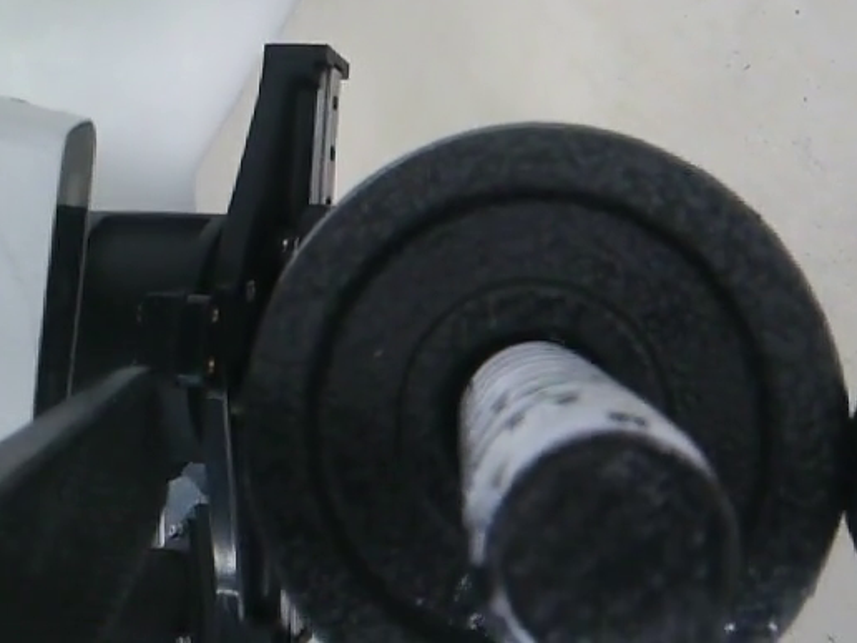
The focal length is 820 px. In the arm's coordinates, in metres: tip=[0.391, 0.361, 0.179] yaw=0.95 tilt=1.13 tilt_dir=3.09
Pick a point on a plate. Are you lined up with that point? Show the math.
Plate: at (379, 343)
Spot straight below the gripper: (505, 429)
Offset right in the picture ≈ -0.001 m
Offset up in the picture ≈ 0.009 m
Picture right, in the arm's axes = (cos(yaw), sin(yaw)) = (cos(0.95), sin(0.95)) = (0.582, 0.813)
Picture up, in the arm's axes = (-sin(yaw), cos(yaw)) = (-0.813, 0.582)
Move = offset right · picture right + offset up · picture up = -0.001 · (0.582, 0.813) + 0.009 · (-0.813, 0.582) = (-0.008, 0.004) m
Goal = tip + move = (0.391, 0.361) + (-0.008, 0.004) = (0.383, 0.365) m
Distance to move = √((-0.008)² + 0.004²) = 0.009 m
Lined up (within 0.02 m)? 0.009 < 0.02, so yes
